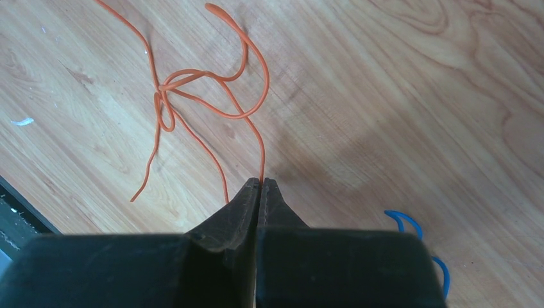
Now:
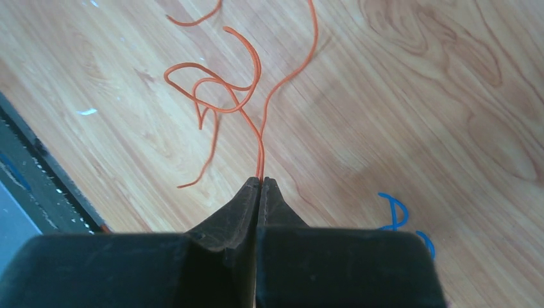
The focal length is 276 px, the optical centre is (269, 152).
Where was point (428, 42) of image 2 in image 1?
[448, 14]
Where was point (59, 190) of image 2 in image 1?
[14, 210]
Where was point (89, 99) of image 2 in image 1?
[22, 107]
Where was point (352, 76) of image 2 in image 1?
[342, 67]
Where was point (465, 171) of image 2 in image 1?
[495, 187]
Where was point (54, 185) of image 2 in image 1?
[7, 204]
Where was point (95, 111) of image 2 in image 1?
[33, 121]
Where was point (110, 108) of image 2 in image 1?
[48, 116]
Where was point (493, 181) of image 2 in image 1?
[534, 198]
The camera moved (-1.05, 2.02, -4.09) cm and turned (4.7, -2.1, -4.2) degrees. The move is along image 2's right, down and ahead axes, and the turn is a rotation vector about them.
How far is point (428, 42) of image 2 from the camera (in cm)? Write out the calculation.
In image 1: (448, 14)
Lens distortion: small
With the camera's turn undone = (448, 14) rotated by (-4.7, 2.1, 4.2) degrees = (465, 52)
Shift in x = 465 - 428 = 37 px
Pixels from centre = 465 - 269 = 196 px
Depth = (focal length · move right - pixels from centre · move ahead) / shift = (276 · (-1.05) - 196 · (-4.09)) / 37 = (-289.8 - (-801.64)) / 37 = 511.84 / 37 = 13.8 cm
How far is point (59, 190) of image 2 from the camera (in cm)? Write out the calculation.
In image 1: (14, 210)
Lens distortion: small
With the camera's turn undone = (14, 210) rotated by (-4.7, 2.1, 4.2) degrees = (24, 213)
Shift in x = 24 - 59 = -35 px
Pixels from centre = 24 - 269 = -245 px
Depth = (focal length · move right - pixels from centre · move ahead) / shift = (276 · (-1.05) - (-245) · (-4.09)) / (-35) = (-289.8 - 1002.05) / (-35) = -1291.85 / (-35) = 36.9 cm
